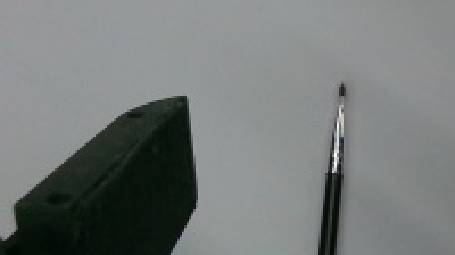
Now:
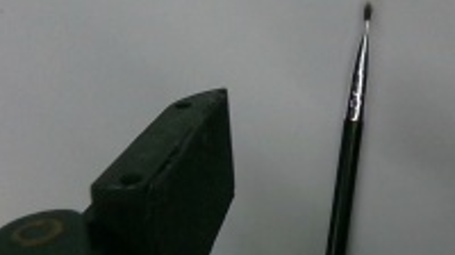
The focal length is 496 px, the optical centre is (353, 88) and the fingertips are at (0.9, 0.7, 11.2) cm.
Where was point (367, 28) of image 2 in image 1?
[342, 102]
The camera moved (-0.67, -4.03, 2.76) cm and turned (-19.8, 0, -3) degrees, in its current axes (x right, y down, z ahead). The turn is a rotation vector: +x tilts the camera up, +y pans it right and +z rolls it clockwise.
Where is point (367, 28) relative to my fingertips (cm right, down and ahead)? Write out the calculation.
Match in image 1: (342, 102)
Lens distortion: small
With the camera's turn undone = (342, 102) rotated by (19.8, 0, 3) degrees = (345, -75)
Shift in y = -75 - 28 = -103 px
Pixels from centre = -75 - 88 = -163 px
Depth = (focal length × move down - pixels from centre × move ahead) / shift = (496 × (-4.03) - (-163) × 2.76) / (-103) = (-1998.88 - (-449.88)) / (-103) = -1549 / (-103) = 15.0 cm
Right of the camera = (x - centre x) × depth / focal length = (367 - 353) × 15.0 / 496 = 0.4 cm
Down from the camera = (y - centre y) × depth / focal length = (28 - 88) × 15.0 / 496 = -1.8 cm
From the fingertips = (right, down, depth) - fingertips = (0.4, -1.8, 15.0) - (0.9, 0.7, 11.2) = (-0.5, -2.5, 3.8) cm
Between the fingers? no
